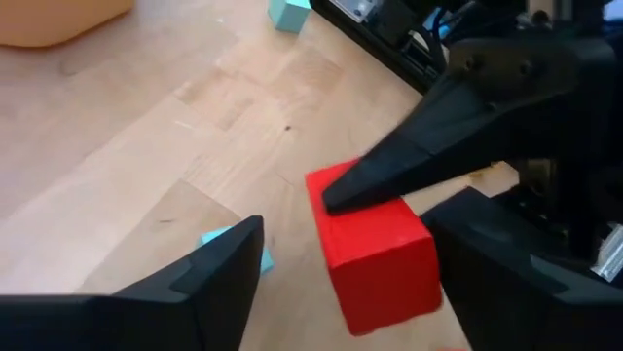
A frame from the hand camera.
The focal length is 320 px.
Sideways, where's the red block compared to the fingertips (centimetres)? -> Centering the tool tip on the red block calls for a sideways translation of 0.7 centimetres right.
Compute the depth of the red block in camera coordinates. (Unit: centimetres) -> Seen from the camera, the red block lies at a depth of 8.6 centimetres.
